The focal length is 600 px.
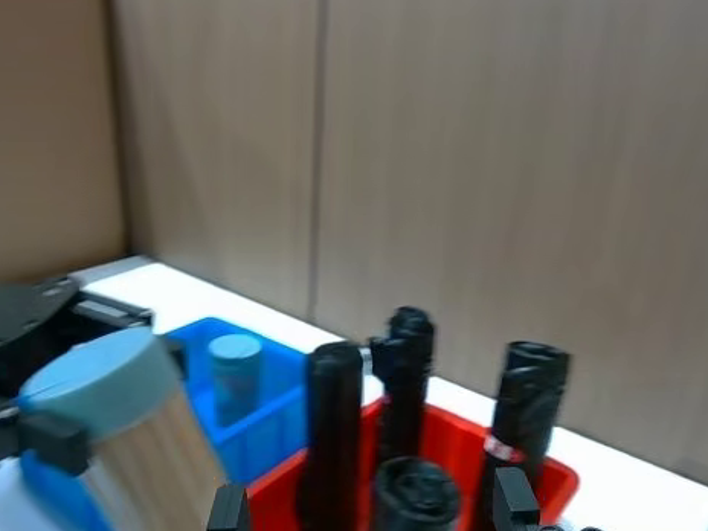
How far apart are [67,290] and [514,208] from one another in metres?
0.44

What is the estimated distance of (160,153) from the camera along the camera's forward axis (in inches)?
35.14

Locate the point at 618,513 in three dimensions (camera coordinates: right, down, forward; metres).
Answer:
(0.227, 0.213, 0.498)

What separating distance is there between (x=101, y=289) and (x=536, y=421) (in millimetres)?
673

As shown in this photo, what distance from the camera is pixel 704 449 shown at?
535mm

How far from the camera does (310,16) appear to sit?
0.68 metres

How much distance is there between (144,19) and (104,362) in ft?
2.48

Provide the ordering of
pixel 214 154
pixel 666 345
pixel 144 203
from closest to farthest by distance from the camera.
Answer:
pixel 666 345, pixel 214 154, pixel 144 203

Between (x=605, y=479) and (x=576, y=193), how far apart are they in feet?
0.88

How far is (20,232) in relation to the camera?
2.784ft

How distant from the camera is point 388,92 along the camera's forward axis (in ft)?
2.12

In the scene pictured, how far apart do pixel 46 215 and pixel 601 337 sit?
2.491 feet

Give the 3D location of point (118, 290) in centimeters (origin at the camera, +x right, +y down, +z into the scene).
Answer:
(-33.8, 3.7, 86.1)

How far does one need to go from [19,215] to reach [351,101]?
50.5 centimetres

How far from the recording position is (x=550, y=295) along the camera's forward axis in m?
0.59

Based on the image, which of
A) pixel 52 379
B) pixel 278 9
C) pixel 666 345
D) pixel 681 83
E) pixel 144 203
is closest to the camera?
pixel 52 379

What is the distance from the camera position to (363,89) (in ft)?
2.18

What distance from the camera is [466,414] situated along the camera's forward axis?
2.061 ft

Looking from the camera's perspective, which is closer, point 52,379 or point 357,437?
point 52,379

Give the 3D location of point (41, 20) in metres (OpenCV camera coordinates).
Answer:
(-0.408, -0.320, 0.804)

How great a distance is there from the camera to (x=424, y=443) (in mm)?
509

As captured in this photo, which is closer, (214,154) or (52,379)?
(52,379)
